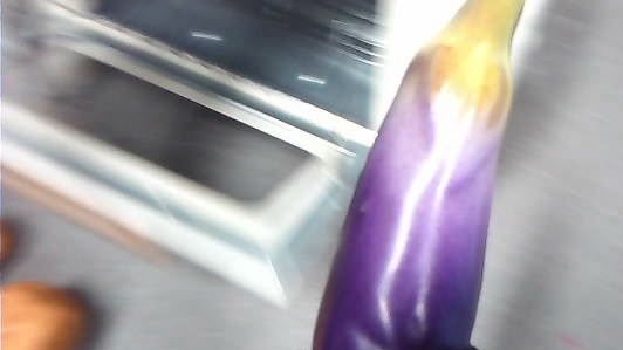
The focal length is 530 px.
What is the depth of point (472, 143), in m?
0.104
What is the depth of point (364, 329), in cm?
9.7
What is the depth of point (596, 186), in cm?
46.2
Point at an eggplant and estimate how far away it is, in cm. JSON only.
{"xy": [404, 301], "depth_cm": 9.8}
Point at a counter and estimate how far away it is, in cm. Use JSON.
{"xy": [621, 254], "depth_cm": 43.2}
